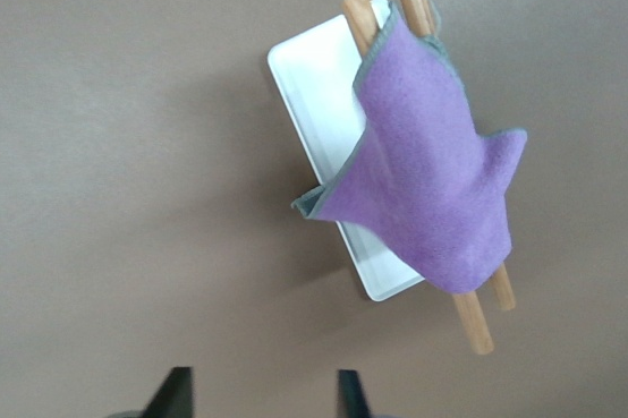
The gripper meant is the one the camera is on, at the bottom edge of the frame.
How much should the claw move across and up or down to aim at the towel @ (423, 180)?
[A] left 81 millimetres, then up 88 millimetres [B] right 81 millimetres, then down 88 millimetres [C] right 81 millimetres, then up 88 millimetres [D] left 81 millimetres, then down 88 millimetres
Answer: [C]
How far away from the viewer does the towel @ (423, 180) sit?
[A] 237 millimetres [B] 59 millimetres [C] 118 millimetres
Answer: [A]
